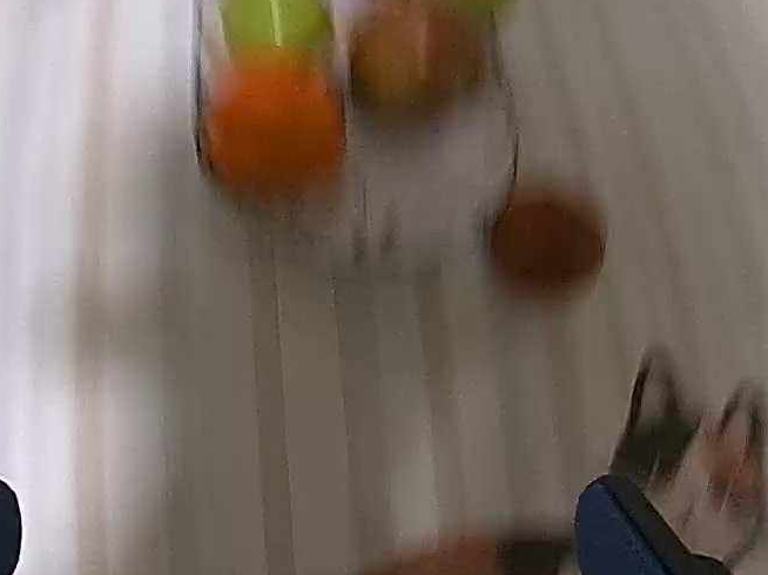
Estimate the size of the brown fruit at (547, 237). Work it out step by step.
Real size ≈ 4.6 cm
Opposite edges: (535, 290), (558, 192)
Apparent size = √((558 − 535)² + (290 − 192)²) = 101 px
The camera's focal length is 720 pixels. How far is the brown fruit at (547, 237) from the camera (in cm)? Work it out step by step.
Depth = focal length × real size / apparent size = 720 × 4.6 / 101 = 32.8 cm
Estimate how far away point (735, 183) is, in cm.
38.5
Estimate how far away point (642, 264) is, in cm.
35.9
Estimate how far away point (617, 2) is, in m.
0.423
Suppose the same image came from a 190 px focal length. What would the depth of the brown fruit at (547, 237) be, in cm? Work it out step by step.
Depth = focal length × real size / apparent size = 190 × 4.6 / 101 = 8.7 cm
